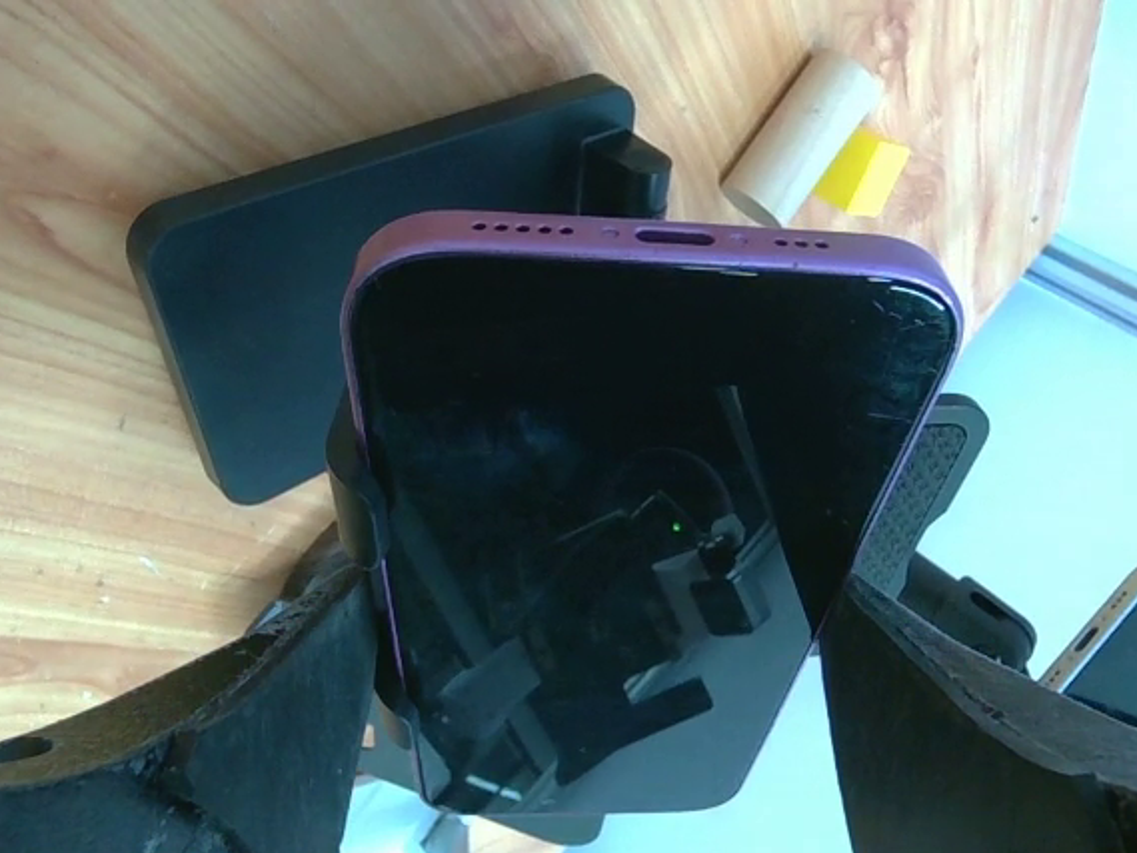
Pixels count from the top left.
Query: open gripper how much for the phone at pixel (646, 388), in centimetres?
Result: My estimate is 7.3 cm.
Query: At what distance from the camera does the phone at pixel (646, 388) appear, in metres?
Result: The phone at pixel (646, 388) sits about 0.105 m away.
